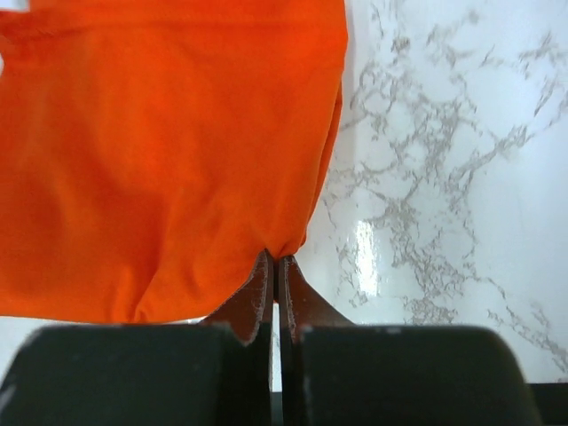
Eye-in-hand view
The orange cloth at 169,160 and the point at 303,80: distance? About 10.0 centimeters, straight-line.
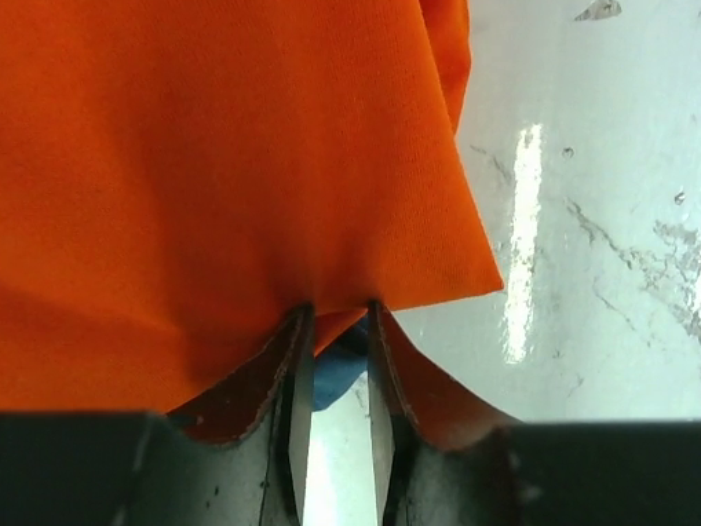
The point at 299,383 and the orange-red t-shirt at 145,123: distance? About 7.9 centimeters, straight-line.
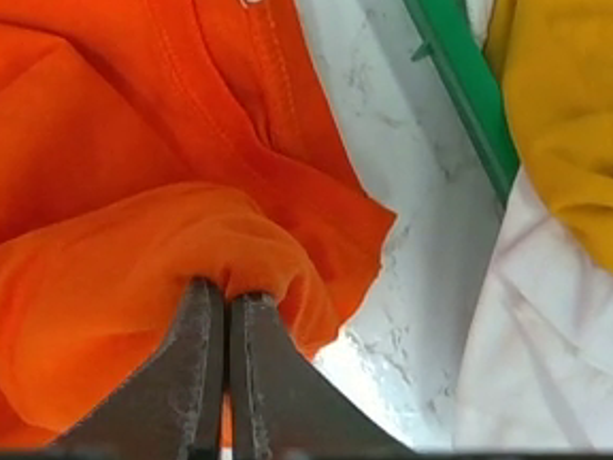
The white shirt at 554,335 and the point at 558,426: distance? About 3.5 centimeters, straight-line.
